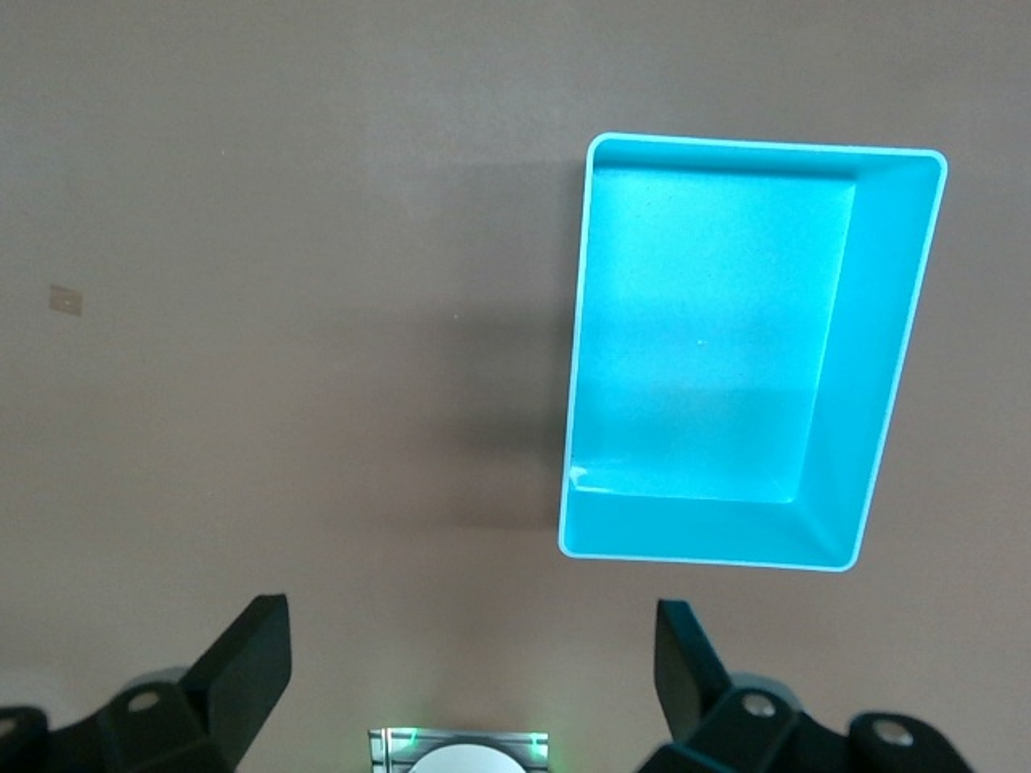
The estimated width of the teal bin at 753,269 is 253 millimetres.
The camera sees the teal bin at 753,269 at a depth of 529 millimetres.
